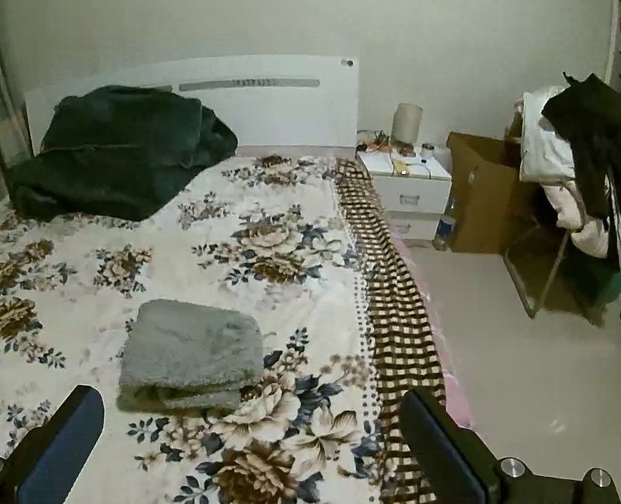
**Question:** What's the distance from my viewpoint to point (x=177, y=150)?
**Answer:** 1.37 meters.

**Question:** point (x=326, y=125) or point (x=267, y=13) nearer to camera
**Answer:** Point (x=267, y=13).

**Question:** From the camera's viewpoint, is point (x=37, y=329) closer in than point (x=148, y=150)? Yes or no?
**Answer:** Yes.

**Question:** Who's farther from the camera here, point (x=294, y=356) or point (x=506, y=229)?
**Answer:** Point (x=506, y=229).

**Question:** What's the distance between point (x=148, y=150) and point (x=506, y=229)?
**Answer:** 1.85 meters.

